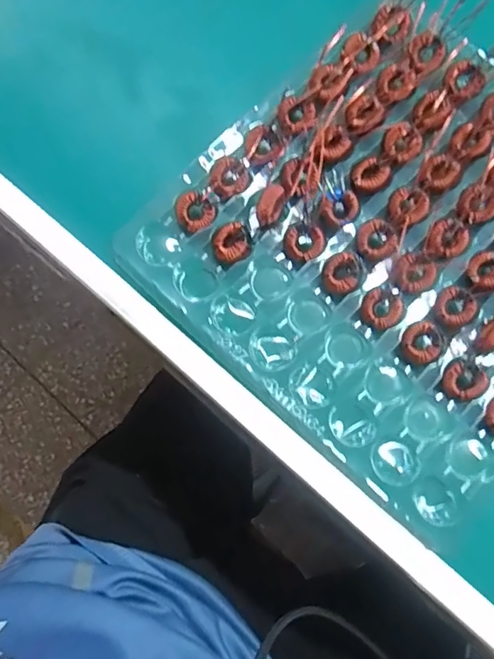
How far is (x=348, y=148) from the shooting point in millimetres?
371

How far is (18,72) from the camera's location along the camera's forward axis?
522 mm

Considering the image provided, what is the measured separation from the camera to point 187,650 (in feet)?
1.119

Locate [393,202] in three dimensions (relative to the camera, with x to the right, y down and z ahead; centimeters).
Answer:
(9.8, -8.0, 35.7)

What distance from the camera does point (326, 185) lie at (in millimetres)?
358

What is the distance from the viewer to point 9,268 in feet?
3.763

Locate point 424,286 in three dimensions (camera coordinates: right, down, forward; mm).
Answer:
(116, -24, 345)

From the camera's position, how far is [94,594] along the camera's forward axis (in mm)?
364

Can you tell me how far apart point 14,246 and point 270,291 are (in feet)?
3.160

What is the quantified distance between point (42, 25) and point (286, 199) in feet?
0.987

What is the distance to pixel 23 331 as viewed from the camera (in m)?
1.106

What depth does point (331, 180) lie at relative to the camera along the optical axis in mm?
360

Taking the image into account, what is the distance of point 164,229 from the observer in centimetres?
35.8

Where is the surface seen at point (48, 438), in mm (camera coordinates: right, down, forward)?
(-400, 233, 1048)
